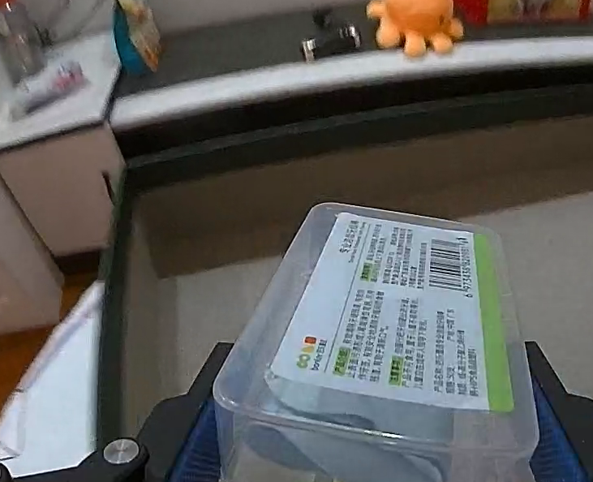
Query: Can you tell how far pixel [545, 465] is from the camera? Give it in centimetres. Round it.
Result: 8 cm
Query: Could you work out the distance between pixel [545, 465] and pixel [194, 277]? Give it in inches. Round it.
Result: 8 in
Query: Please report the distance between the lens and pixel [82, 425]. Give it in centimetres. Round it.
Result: 20 cm
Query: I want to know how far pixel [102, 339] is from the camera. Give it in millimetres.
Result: 165 mm
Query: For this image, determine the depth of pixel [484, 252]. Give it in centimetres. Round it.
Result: 13 cm
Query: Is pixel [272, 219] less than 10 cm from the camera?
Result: no
